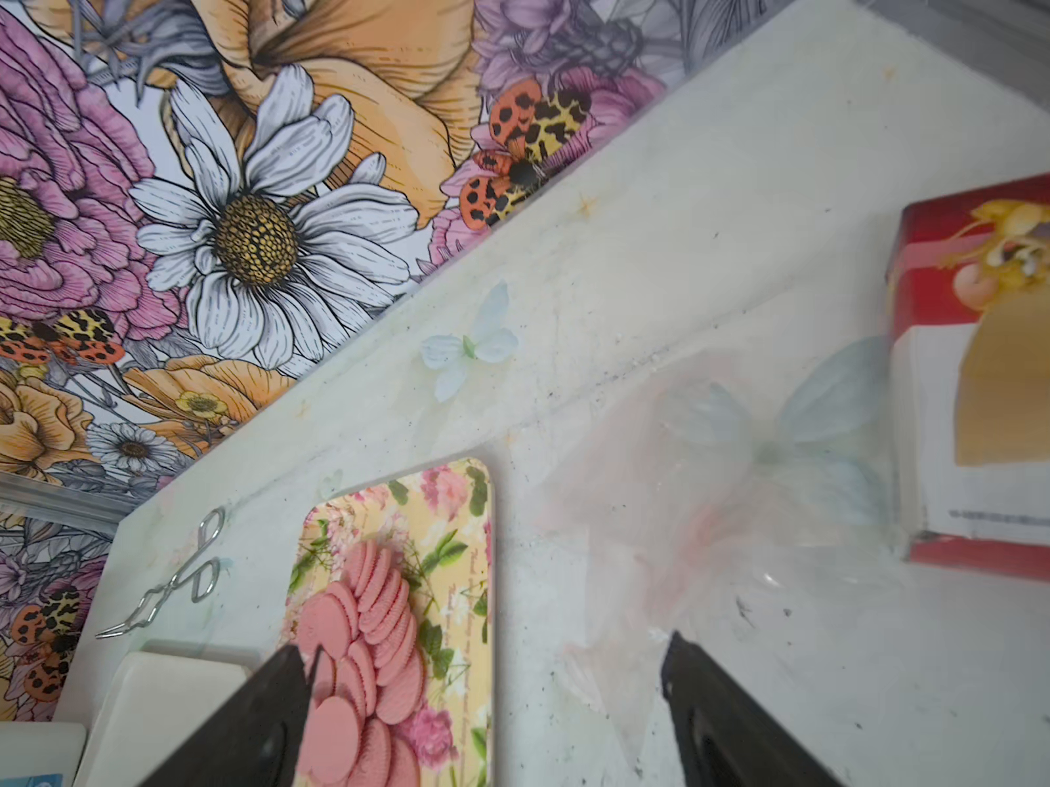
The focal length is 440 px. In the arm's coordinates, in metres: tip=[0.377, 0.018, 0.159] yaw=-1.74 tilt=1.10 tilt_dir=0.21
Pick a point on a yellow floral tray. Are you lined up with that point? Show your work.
Yellow floral tray: pixel (428, 515)
Spot straight below the gripper: (689, 674)
Gap right in the image ≈ -0.171 m
Gap up in the image ≈ 0.099 m
Image right, in the arm's axes = (cos(yaw), sin(yaw)) = (cos(-1.74), sin(-1.74)) = (-0.168, -0.986)
Image up, in the arm's axes = (-sin(yaw), cos(yaw)) = (0.986, -0.168)
Move = gap right · image right + gap up · image up = -0.171 · (-0.168, -0.986) + 0.099 · (0.986, -0.168) = (0.126, 0.152) m
Goal = tip + move = (0.377, 0.018) + (0.126, 0.152) = (0.503, 0.170) m
Length of the move = √(0.126² + 0.152²) = 0.197 m
Lined up (within 0.02 m)? 0.197 ≥ 0.02, so no
